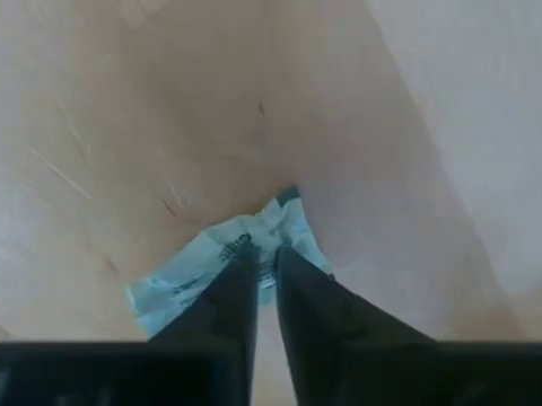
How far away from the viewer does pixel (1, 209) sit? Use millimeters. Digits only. 92
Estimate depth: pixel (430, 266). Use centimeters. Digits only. 11.5
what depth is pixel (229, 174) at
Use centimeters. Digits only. 9.4
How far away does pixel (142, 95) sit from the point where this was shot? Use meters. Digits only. 0.083
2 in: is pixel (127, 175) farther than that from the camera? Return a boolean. True
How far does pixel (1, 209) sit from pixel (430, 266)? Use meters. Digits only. 0.123
